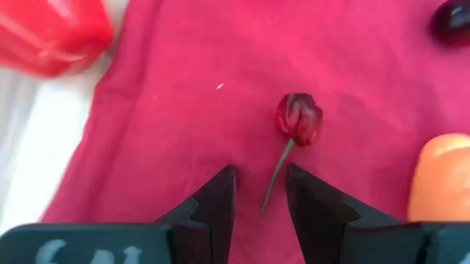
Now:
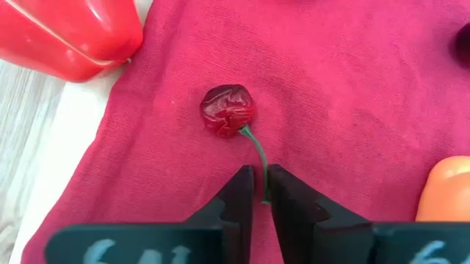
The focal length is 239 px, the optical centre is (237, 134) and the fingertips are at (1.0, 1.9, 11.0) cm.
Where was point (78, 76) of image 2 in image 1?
[47, 73]
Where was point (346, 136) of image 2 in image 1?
[334, 120]
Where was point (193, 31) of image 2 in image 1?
[171, 28]
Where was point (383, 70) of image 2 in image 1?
[365, 52]
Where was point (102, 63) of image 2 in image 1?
[71, 59]
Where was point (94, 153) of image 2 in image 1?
[83, 153]
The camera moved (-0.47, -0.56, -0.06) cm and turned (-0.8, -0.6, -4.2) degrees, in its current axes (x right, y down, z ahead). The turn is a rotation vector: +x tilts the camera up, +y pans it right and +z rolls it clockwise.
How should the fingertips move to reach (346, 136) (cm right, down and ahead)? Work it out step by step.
In image 1: (334, 120)
Lens distortion: small, but the parallax is too slight for a reliable depth
Depth: about 11.4 cm
Right of the camera = (x - centre x) * depth / focal length = (346 - 237) * 11.4 / 239 = 5.2 cm
Down from the camera = (y - centre y) * depth / focal length = (136 - 134) * 11.4 / 239 = 0.1 cm
From the fingertips = (right, down, depth) - fingertips = (5.2, 0.1, 11.4) - (1.0, 1.9, 11.0) = (4.2, -1.8, 0.4) cm
Between the fingers? maybe
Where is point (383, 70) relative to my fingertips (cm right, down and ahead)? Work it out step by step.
In image 1: (365, 52)
Lens distortion: small
Without the rotation = (365, 52) rotated by (0.8, 0.6, 4.2) degrees = (375, 58)
Shift in y = 58 - 70 = -12 px
Pixels from centre = 58 - 134 = -76 px
Depth = (focal length * move down - pixels from centre * move ahead) / shift = (239 * (-0.56) - (-76) * (-0.06)) / (-12) = (-133.84 - 4.56) / (-12) = -138.4 / (-12) = 11.5 cm
Right of the camera = (x - centre x) * depth / focal length = (383 - 237) * 11.5 / 239 = 7.0 cm
Down from the camera = (y - centre y) * depth / focal length = (70 - 134) * 11.5 / 239 = -3.1 cm
From the fingertips = (right, down, depth) - fingertips = (7.0, -3.1, 11.5) - (1.0, 1.9, 11.0) = (6.0, -5.0, 0.5) cm
Between the fingers? no
